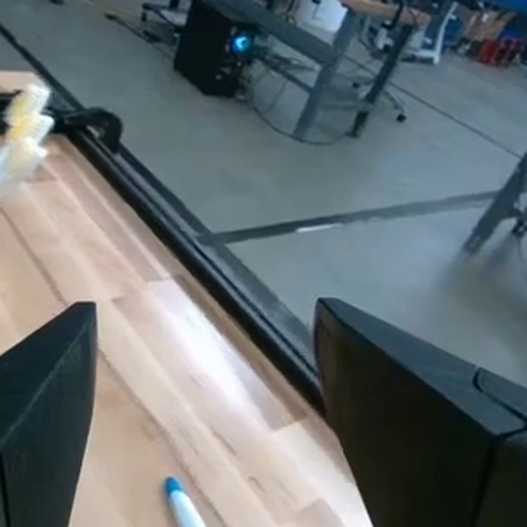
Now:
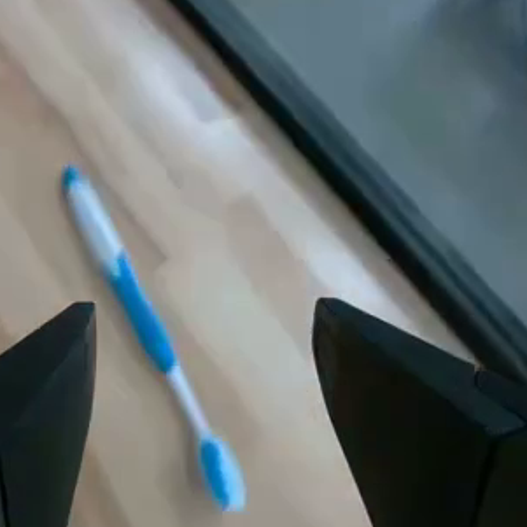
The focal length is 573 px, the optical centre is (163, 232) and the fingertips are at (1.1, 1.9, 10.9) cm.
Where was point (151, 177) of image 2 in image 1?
[233, 480]
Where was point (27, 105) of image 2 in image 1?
[132, 422]
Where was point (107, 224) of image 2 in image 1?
out of view
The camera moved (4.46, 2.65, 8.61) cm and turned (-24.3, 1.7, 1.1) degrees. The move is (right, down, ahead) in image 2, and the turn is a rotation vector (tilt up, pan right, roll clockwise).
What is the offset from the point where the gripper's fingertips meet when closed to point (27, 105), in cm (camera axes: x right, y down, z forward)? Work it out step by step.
Same point in image 1: (132, 422)
Lens distortion: small
Without the rotation = (132, 422) rotated by (24.3, -1.7, -1.1) degrees = (118, 173)
Parallax in x = 118 - 27 = 91 px
Pixels from centre = 118 - 163 = -45 px
Depth = (focal length · move right - pixels from centre · move ahead) / parallax = (573 · 4.46 - (-45) · 8.61) / 91 = (2555.58 - (-387.45)) / 91 = 2943.03 / 91 = 32.3 cm
Right of the camera = (x - centre x) · depth / focal length = (27 - 163) · 32.3 / 573 = -7.7 cm
Down from the camera = (y - centre y) · depth / focal length = (105 - 232) · 32.3 / 573 = -7.2 cm
Offset = (right, down, depth) - fingertips = (-7.7, -7.2, 32.3) - (1.1, 1.9, 10.9) = (-8.8, -9.1, 21.4) cm
Between the fingers? no
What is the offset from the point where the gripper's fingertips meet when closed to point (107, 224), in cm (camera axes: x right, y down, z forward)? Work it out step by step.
Same point in image 1: out of view, so can't triangulate
Depth ≈ 29.0 cm
Right of the camera = (x - centre x) · depth / focal length = (107 - 163) · 29.0 / 573 = -2.8 cm
Down from the camera = (y - centre y) · depth / focal length = (224 - 232) · 29.0 / 573 = -0.4 cm
Offset = (right, down, depth) - fingertips = (-2.8, -0.4, 29.0) - (1.1, 1.9, 10.9) = (-3.9, -2.3, 18.1) cm
Between the fingers? no
